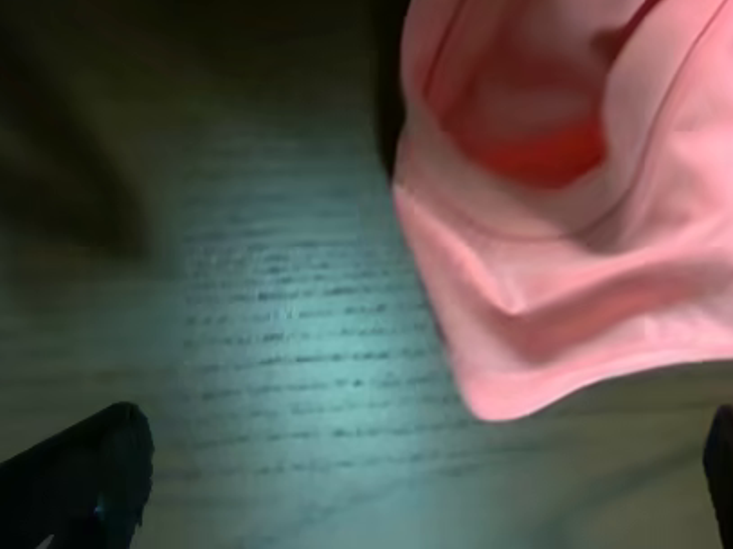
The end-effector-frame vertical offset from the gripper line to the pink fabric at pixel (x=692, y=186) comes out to 19 mm up.
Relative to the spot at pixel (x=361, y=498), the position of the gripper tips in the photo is higher.
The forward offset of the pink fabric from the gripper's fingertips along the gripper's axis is 61 mm.
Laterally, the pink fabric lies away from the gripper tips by 67 mm to the right.
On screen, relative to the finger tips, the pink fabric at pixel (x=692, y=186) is higher.
